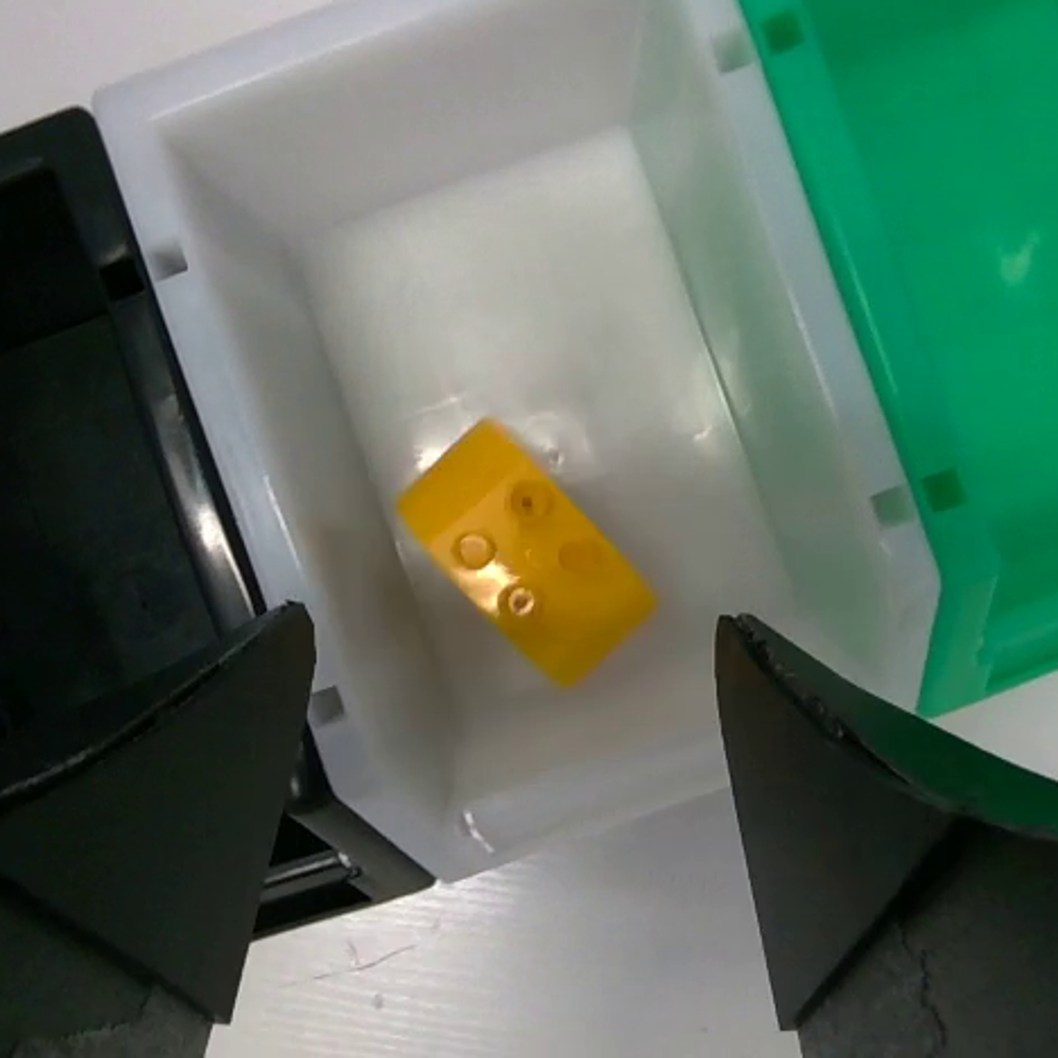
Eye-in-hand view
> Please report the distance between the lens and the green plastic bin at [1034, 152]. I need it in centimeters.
23.2 centimeters
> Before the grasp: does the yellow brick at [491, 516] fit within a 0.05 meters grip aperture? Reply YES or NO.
YES
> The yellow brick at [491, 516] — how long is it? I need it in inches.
2.6 inches
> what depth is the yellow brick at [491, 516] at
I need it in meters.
0.221 meters
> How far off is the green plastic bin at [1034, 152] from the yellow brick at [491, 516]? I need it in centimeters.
17.3 centimeters
